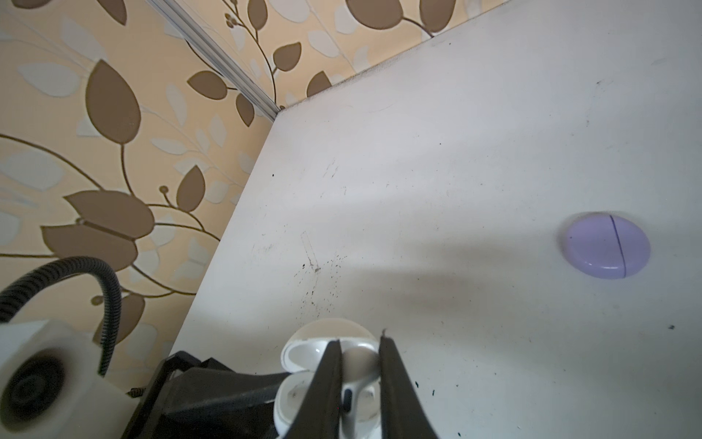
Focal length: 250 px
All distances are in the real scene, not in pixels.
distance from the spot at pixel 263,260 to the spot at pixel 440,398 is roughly 0.353 m
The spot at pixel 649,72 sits 0.245 m from the camera.
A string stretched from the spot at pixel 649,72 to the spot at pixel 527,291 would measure 0.243 m.
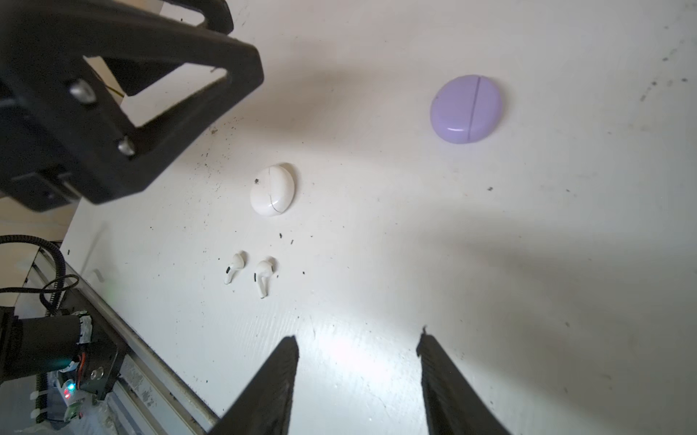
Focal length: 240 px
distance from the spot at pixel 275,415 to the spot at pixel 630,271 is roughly 0.190 m
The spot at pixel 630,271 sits 0.136 m from the camera.
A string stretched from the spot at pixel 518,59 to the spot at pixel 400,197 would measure 0.133 m.
